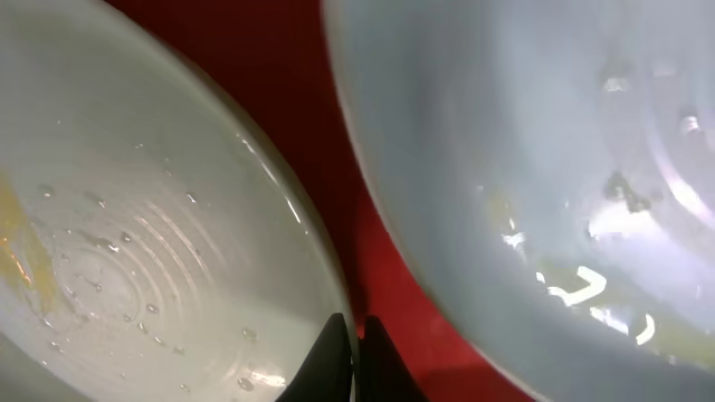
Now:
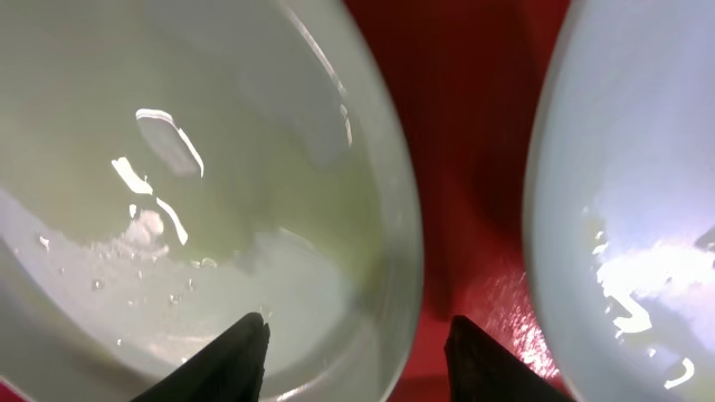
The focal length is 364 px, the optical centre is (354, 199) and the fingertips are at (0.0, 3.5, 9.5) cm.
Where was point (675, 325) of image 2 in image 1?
[618, 280]
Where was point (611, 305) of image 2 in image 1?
[544, 273]
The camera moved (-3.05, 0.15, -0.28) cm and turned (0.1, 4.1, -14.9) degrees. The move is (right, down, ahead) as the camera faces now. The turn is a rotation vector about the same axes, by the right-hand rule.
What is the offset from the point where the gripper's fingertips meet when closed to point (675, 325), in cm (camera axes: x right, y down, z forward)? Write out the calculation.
Match in image 1: (618, 280)
Lens distortion: small
With the camera's turn undone = (618, 280) rotated by (-0.1, -4.1, 14.9) degrees = (553, 336)
Disparity in x = 553 - 675 = -122 px
Pixels from centre = 553 - 354 = 199 px
Depth = (focal length * move right - pixels from centre * move ahead) / disparity = (364 * (-3.05) - 199 * (-0.28)) / (-122) = (-1110.2 - (-55.72)) / (-122) = -1054.48 / (-122) = 8.6 cm
Right of the camera = (x - centre x) * depth / focal length = (675 - 354) * 8.6 / 364 = 7.6 cm
Down from the camera = (y - centre y) * depth / focal length = (325 - 199) * 8.6 / 364 = 3.0 cm
Offset = (right, down, depth) - fingertips = (7.6, 3.0, 8.6) - (0.0, 3.5, 9.5) = (7.6, -0.5, -0.9) cm
Between the fingers? no
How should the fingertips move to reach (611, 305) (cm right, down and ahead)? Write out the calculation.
Match in image 1: (544, 273)
Lens distortion: small
With the camera's turn undone = (544, 273) rotated by (-0.1, -4.1, 14.9) degrees = (488, 313)
Disparity in x = 488 - 611 = -123 px
Pixels from centre = 488 - 354 = 134 px
Depth = (focal length * move right - pixels from centre * move ahead) / disparity = (364 * (-3.05) - 134 * (-0.28)) / (-123) = (-1110.2 - (-37.52)) / (-123) = -1072.68 / (-123) = 8.7 cm
Right of the camera = (x - centre x) * depth / focal length = (611 - 354) * 8.7 / 364 = 6.1 cm
Down from the camera = (y - centre y) * depth / focal length = (305 - 199) * 8.7 / 364 = 2.5 cm
Offset = (right, down, depth) - fingertips = (6.1, 2.5, 8.7) - (0.0, 3.5, 9.5) = (6.1, -1.0, -0.8) cm
Between the fingers? no
